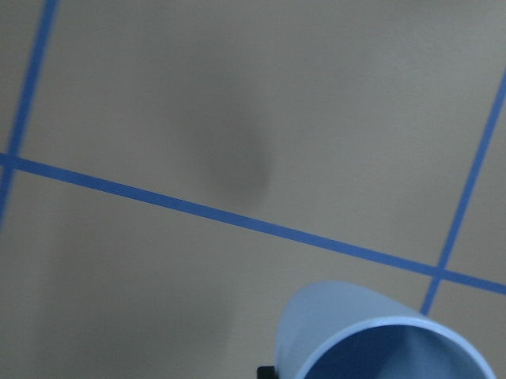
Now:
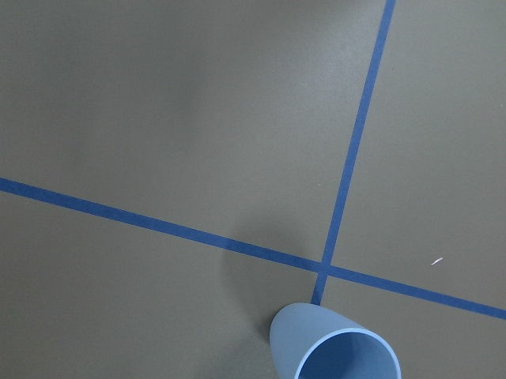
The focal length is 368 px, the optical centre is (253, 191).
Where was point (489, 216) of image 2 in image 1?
out of view
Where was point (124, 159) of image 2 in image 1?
[256, 170]
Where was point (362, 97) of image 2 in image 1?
[494, 99]
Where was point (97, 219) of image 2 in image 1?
[232, 228]
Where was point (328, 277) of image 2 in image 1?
[441, 281]
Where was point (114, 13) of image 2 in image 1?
[247, 19]
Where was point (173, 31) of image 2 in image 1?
[305, 37]
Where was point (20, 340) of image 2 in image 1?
[168, 334]
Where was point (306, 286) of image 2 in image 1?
[422, 289]
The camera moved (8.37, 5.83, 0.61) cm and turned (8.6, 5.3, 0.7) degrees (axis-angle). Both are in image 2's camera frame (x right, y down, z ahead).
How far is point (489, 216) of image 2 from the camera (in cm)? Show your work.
Same point in image 1: out of view, so can't triangulate
Depth ≈ 39.6 cm
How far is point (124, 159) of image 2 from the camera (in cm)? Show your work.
Same point in image 1: (256, 170)
Lens distortion: small
Without the rotation = (256, 170) rotated by (-8.6, -5.3, -0.7) degrees = (222, 226)
Disparity in x = 222 − 124 = 98 px
Pixels from centre = 222 − 253 = -31 px
Depth = (focal length × move right − pixels from centre × move ahead) / disparity = (368 × 8.37 − (-31) × 0.61) / 98 = (3080.16 − (-18.91)) / 98 = 3099.07 / 98 = 31.6 cm
